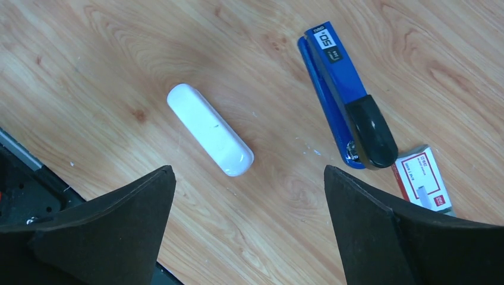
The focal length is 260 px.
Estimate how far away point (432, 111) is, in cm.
27.0
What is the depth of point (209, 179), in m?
0.283
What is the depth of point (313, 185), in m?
0.279
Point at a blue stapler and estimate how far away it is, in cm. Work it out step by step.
Pixel: (358, 124)
Endpoints: (317, 26), (376, 168)
Size in the image = √((376 − 317)² + (168 − 26)²) = 154 px
Real size ≈ 14.0 cm
Depth = focal length × real size / size in the image = 260 × 14.0 / 154 = 23.6 cm
